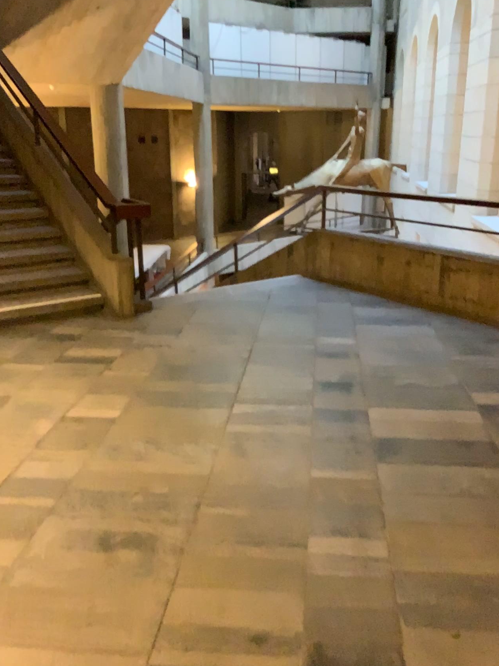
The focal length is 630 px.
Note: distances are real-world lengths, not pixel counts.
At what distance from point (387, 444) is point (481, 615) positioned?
1.14 metres

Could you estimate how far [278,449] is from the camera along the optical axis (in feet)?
10.1

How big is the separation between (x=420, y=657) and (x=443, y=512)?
31.2 inches

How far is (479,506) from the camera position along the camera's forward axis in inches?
104

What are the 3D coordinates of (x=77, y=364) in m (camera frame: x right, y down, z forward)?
(-1.14, 0.21, 4.22)

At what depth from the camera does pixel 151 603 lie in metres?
2.12

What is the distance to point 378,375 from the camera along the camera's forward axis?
13.0 feet

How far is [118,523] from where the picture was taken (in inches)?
100

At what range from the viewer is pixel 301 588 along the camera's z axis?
2168 millimetres

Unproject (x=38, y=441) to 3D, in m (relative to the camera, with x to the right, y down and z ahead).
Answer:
(-1.06, 0.54, 3.22)

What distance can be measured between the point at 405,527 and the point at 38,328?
331 cm

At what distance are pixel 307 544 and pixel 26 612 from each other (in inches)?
39.1

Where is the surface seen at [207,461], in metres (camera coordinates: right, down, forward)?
(-0.20, 0.60, 2.99)

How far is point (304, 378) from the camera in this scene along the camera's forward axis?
12.9 feet

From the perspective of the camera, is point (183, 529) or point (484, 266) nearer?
point (183, 529)

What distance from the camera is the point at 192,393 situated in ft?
12.3

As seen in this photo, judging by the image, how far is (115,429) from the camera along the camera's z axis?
3.33m

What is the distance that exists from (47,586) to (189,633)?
0.55 metres

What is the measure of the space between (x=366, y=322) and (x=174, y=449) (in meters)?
2.29

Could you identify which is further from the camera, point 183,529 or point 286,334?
point 286,334
